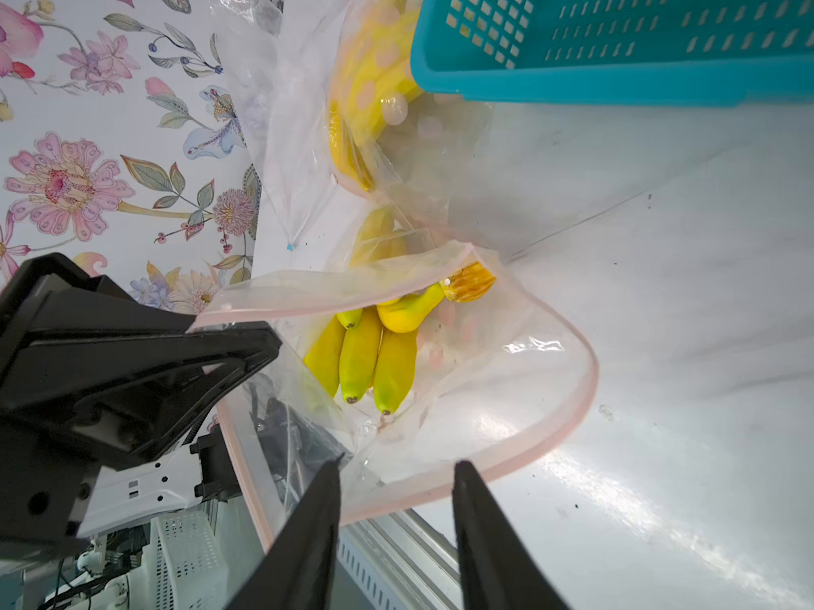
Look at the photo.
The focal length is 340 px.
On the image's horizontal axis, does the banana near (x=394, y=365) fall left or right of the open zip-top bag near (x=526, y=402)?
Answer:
left
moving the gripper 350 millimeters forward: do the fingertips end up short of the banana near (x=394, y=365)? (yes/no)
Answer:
no
